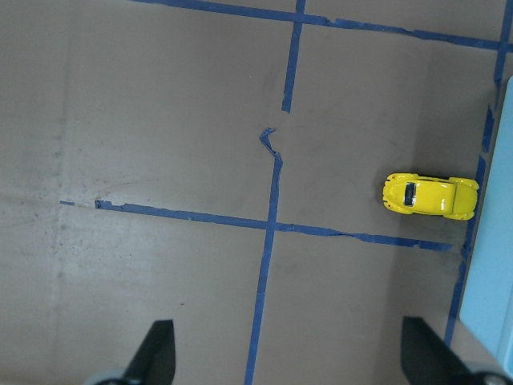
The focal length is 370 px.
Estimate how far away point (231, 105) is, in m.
0.426
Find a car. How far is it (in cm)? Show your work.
Position in the image: (431, 196)
Opposite edges: (382, 190), (476, 201)
Size in pixels = √((476 − 382)² + (201 − 190)²) = 95 px
Real size ≈ 10.4 cm
Distance from the camera = focal length × real size / size in pixels = 370 × 10.4 / 95 = 40.5 cm
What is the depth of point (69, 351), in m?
0.458
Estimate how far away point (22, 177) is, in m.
0.434
